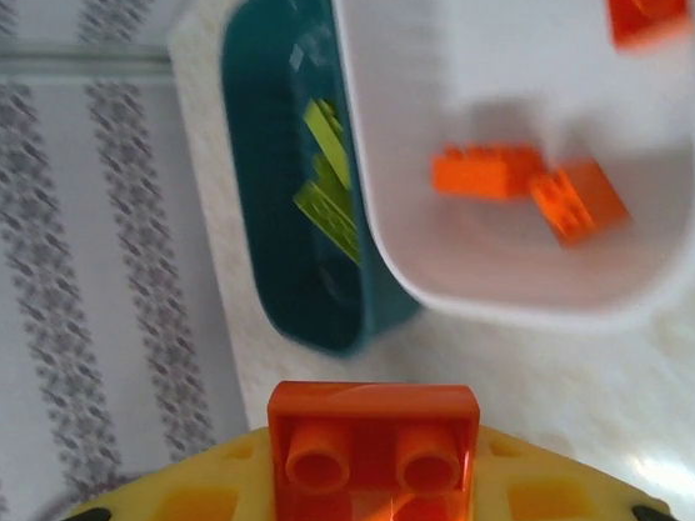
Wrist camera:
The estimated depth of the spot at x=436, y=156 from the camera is 26.5 centimetres.
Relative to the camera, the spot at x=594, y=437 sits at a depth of 25.3 centimetres.
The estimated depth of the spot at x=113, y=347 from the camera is 68.9 centimetres.
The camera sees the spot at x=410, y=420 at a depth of 7.7 centimetres.
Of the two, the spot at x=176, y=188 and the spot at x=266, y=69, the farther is the spot at x=176, y=188.
